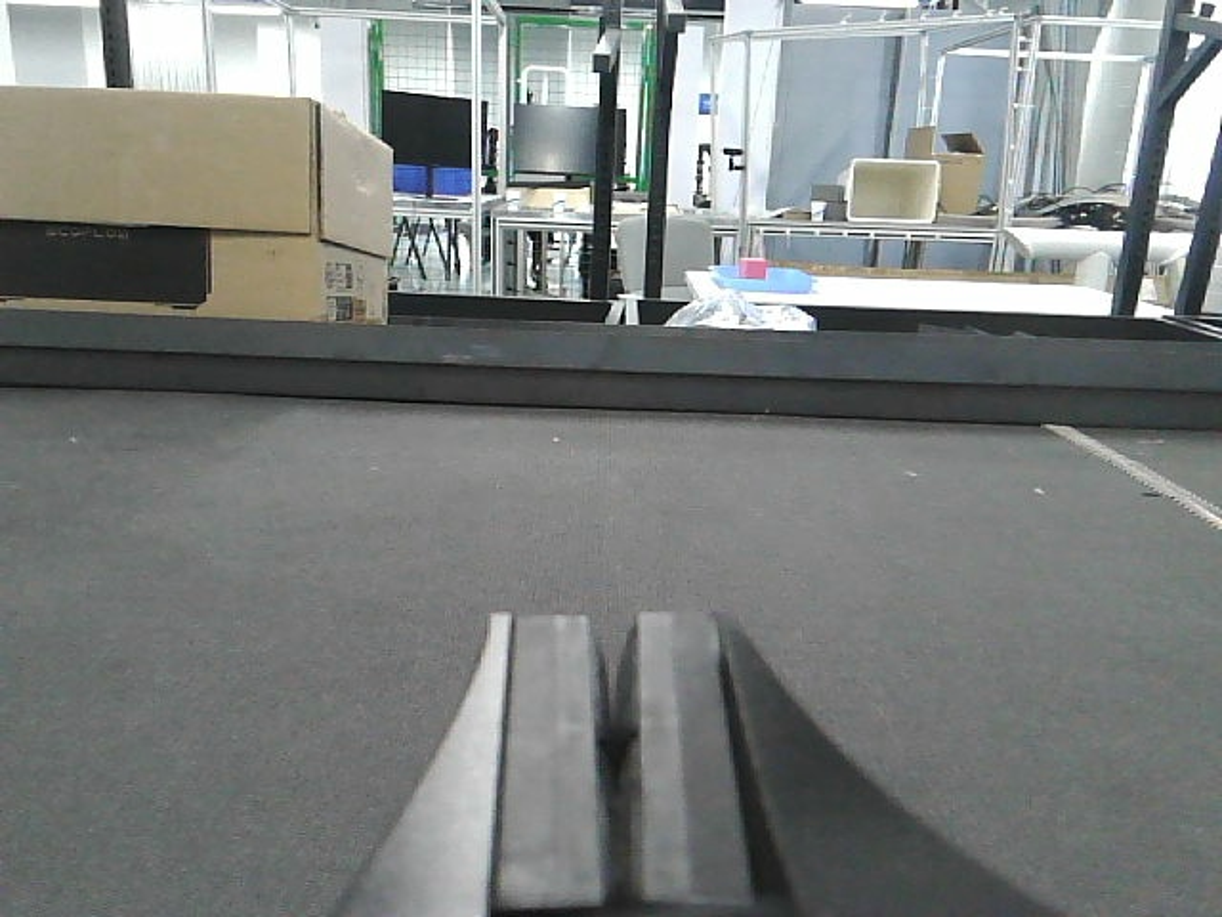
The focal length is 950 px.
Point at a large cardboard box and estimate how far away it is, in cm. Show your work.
Position in the image: (205, 205)
Opposite edges: (188, 314), (199, 97)
Span in the image = sqrt((199 - 188)^2 + (314 - 97)^2) = 217 px
True span ≈ 21.4 cm
Distance = focal length * true span / span in the image = 950 * 21.4 / 217 = 93.7 cm
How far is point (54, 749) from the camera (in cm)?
37.8
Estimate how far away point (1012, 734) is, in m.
0.41
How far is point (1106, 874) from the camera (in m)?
0.33
